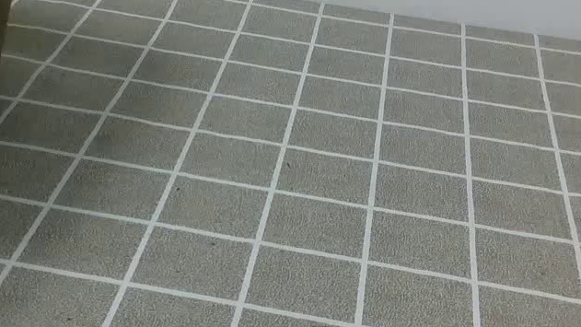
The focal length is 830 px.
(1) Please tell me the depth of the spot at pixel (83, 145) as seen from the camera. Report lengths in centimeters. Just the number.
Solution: 42.6
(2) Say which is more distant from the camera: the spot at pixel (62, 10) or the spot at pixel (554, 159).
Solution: spot at pixel (62, 10)
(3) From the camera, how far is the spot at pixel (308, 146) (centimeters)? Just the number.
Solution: 45.3
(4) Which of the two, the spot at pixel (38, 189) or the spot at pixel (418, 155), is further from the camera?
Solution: spot at pixel (418, 155)
